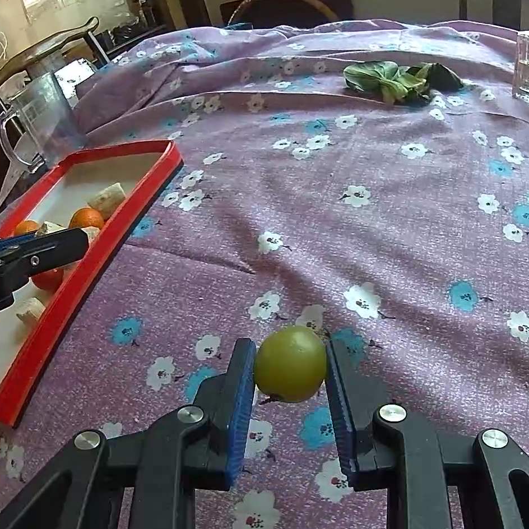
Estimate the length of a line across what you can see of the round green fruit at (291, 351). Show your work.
Actual size: about 2.7 cm
Endpoints: (290, 403), (292, 324)
Size in the image = sqrt((292 - 290)^2 + (403 - 324)^2) = 79 px
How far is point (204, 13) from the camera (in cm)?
148.8
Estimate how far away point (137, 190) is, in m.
0.275
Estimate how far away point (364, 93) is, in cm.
37.3
